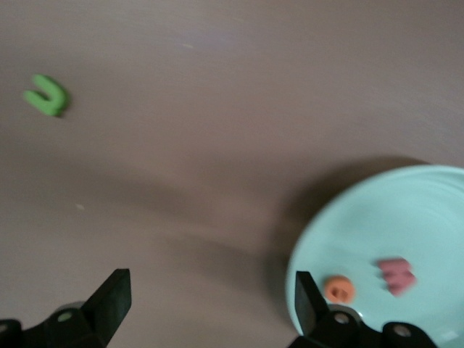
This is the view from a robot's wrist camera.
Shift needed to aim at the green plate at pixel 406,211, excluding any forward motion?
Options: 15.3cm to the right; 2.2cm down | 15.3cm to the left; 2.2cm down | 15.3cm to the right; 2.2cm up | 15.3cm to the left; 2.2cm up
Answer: 15.3cm to the right; 2.2cm up
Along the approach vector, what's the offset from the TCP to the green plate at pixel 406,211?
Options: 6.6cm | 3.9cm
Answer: 6.6cm
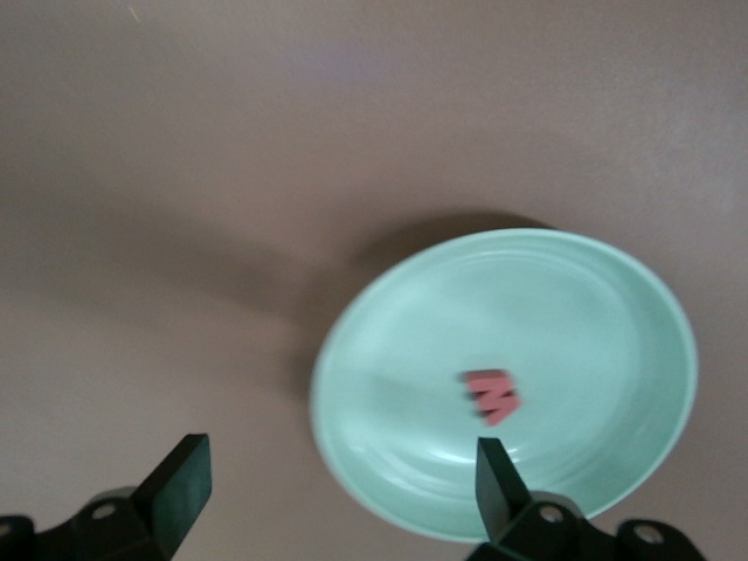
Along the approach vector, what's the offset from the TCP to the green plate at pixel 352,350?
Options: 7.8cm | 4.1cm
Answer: 7.8cm
